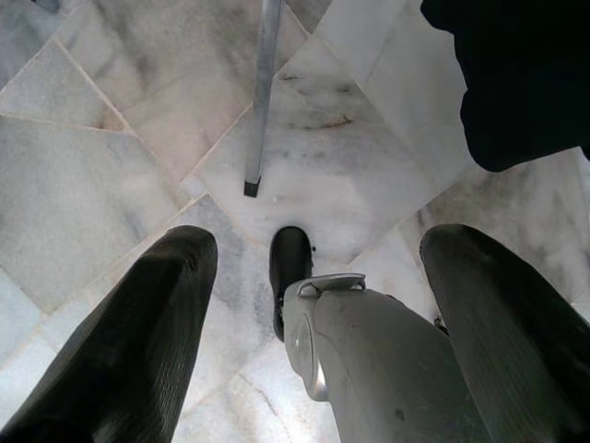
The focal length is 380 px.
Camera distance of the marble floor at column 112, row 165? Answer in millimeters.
607 mm
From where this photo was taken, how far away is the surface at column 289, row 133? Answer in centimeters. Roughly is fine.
63 cm
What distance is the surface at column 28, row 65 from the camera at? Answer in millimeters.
593 mm
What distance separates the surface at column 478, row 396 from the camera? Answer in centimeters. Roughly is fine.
8 cm
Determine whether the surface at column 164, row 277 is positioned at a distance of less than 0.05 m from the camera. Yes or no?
no
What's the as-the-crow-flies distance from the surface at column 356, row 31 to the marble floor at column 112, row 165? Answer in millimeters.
468 mm
